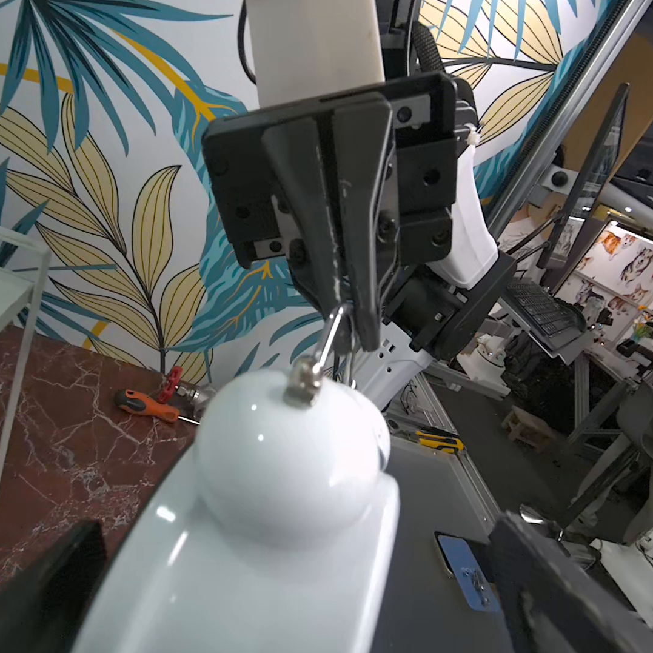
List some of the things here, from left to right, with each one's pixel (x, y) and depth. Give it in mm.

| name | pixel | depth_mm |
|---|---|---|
| orange screwdriver | [131, 401] | 627 |
| yellow black tool | [438, 439] | 974 |
| blue smartphone | [458, 557] | 674 |
| black keyboard | [553, 319] | 781 |

